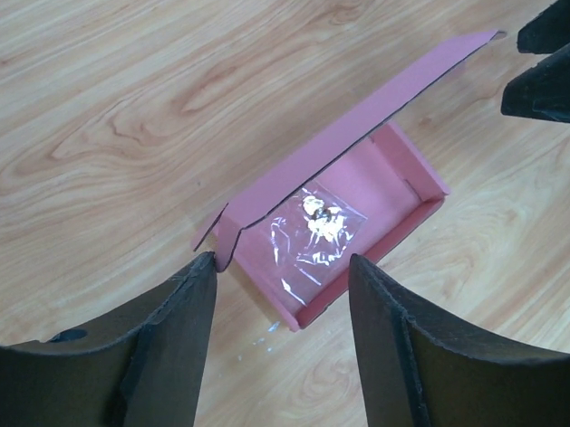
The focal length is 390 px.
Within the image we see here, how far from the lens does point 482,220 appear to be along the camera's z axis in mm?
272

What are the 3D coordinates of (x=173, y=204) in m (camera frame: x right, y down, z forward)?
(-0.069, -0.006, 0.242)

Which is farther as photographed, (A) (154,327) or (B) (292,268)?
(B) (292,268)

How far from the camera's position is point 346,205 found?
0.258 meters

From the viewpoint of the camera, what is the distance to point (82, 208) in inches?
9.18

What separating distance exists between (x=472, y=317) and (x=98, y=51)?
11.83 inches

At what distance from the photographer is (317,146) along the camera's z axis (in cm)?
14.4

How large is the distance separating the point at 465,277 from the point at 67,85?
28.6 cm

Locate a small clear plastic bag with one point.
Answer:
[315,225]

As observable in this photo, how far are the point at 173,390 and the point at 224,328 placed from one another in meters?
0.144

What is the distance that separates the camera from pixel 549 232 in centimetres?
27.8

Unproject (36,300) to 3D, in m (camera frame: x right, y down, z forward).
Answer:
(-0.141, 0.050, 0.220)

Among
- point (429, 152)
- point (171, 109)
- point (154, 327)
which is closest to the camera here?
point (154, 327)

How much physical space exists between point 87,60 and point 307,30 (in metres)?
0.148

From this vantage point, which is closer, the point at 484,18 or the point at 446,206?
the point at 446,206

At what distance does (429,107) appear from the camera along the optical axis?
0.922 ft

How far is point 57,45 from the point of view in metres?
0.248

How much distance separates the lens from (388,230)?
0.260 m
